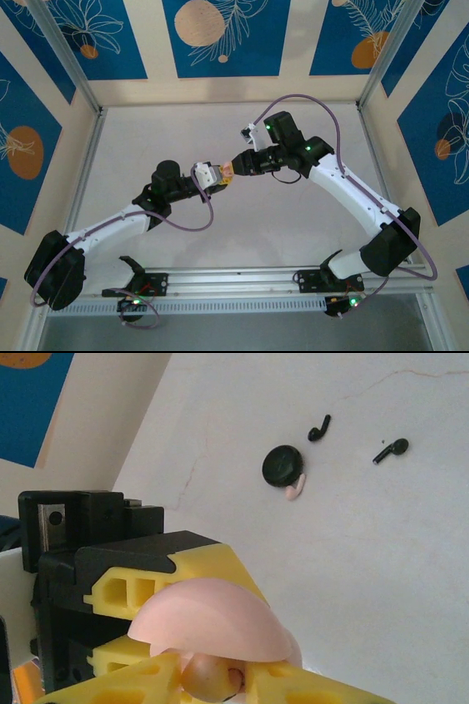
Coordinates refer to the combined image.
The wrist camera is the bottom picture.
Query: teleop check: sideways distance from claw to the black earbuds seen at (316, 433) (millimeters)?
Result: Probably 114 millimeters right.
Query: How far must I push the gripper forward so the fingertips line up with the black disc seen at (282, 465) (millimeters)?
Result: Roughly 306 millimeters ahead of the tips.
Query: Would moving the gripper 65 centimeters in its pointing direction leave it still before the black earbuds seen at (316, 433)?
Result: No.
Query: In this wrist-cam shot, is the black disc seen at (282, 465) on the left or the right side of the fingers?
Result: Right, that's it.
